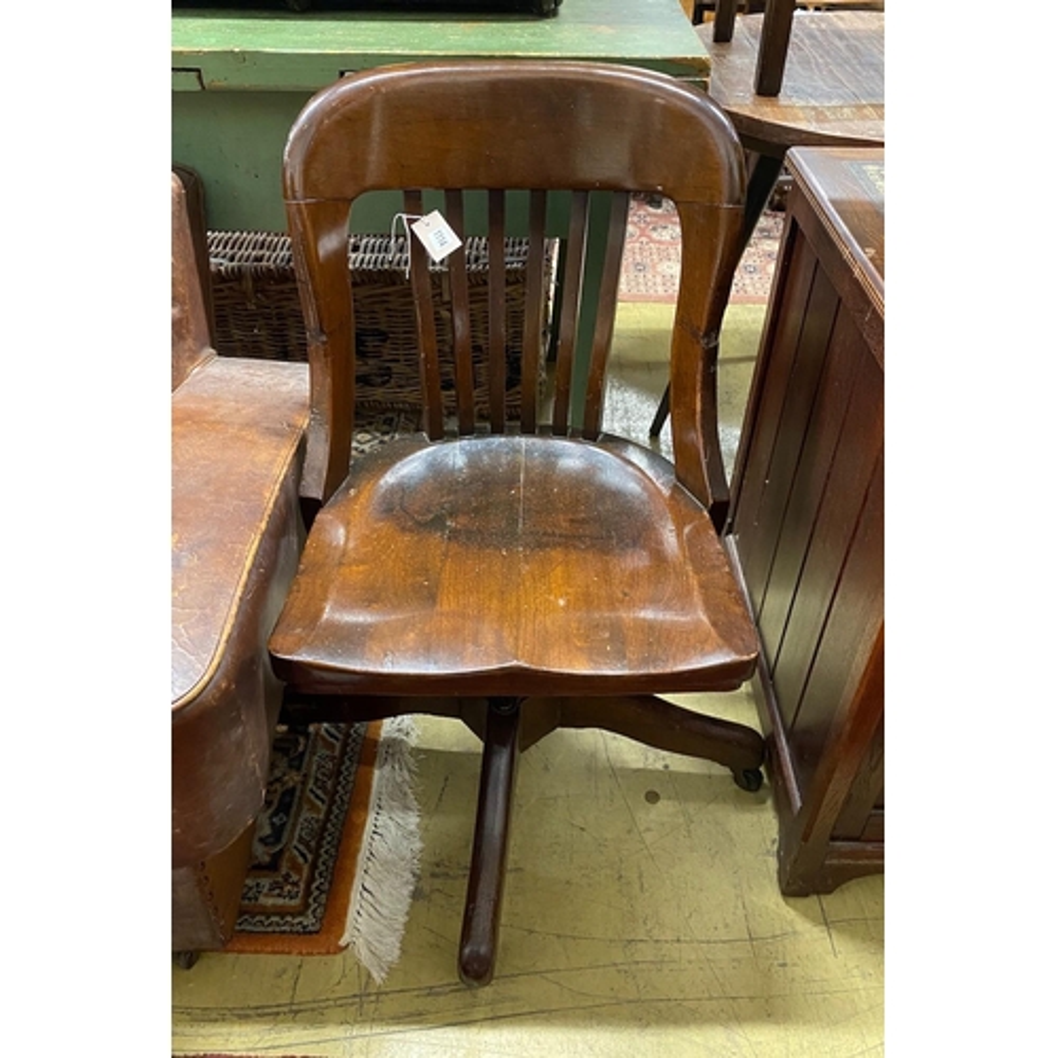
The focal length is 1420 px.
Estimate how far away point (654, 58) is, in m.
1.581
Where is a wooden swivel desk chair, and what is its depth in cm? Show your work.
Pixel: (525, 500)
Edge pixels: (487, 976), (506, 62)
Apparent size = √((506 - 487)² + (976 - 62)²) = 914 px
True size ≈ 88.3 cm
Depth = focal length · true size / apparent size = 1420 · 88.3 / 914 = 137.2 cm
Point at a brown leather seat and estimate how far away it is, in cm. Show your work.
Pixel: (223, 595)
Edge pixels: (178, 183), (216, 944)
Apparent size = √((216 - 178)² + (944 - 183)²) = 762 px
True size ≈ 69.8 cm
Depth = focal length · true size / apparent size = 1420 · 69.8 / 762 = 130.1 cm
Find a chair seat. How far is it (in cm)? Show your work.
Pixel: (515, 576)
Edge pixels: (299, 576), (731, 576)
Apparent size = 731 - 299 = 432 px
True size ≈ 41.3 cm
Depth = focal length · true size / apparent size = 1420 · 41.3 / 432 = 135.8 cm
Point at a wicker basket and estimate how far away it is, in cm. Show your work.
Pixel: (377, 312)
Edge pixels: (212, 282), (521, 337)
Apparent size = √((521 - 212)² + (337 - 282)²) = 314 px
True size ≈ 47.7 cm
Depth = focal length · true size / apparent size = 1420 · 47.7 / 314 = 215.7 cm
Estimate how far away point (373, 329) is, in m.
2.184
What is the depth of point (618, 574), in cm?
136.9
